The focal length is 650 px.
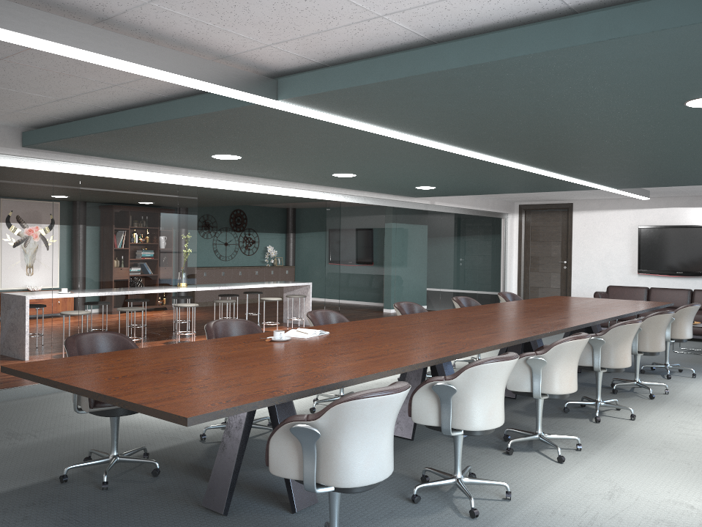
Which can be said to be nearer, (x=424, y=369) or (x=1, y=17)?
(x=1, y=17)

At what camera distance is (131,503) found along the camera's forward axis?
10.5 feet

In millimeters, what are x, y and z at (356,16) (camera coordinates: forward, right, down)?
(2582, 21, -985)

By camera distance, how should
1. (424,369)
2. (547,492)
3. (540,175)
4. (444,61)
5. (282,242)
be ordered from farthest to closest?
(282,242) > (540,175) > (424,369) > (547,492) > (444,61)

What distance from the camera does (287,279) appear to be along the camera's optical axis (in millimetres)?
15491

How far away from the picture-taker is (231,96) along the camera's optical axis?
10.6 feet

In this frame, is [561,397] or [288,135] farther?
[288,135]

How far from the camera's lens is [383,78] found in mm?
2959

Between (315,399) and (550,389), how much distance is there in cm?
204

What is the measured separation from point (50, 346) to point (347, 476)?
4080 mm

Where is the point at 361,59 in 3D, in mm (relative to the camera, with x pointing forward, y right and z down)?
(3162, 50, -998)

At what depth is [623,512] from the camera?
10.4ft

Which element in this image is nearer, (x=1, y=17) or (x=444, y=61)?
(x=1, y=17)

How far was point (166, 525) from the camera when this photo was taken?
2967mm

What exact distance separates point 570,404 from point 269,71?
12.1ft

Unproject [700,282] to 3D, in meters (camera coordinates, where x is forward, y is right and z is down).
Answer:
(10.40, 5.62, 0.31)

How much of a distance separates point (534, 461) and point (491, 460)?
256 millimetres

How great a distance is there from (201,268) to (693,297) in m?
9.09

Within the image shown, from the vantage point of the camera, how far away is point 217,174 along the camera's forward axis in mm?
6764

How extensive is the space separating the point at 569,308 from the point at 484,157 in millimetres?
2019

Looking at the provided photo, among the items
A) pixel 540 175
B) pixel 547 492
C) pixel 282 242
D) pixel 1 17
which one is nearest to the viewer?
pixel 1 17

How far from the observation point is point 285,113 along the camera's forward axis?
3724mm

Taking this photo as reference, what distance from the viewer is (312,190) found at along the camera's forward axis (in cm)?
802
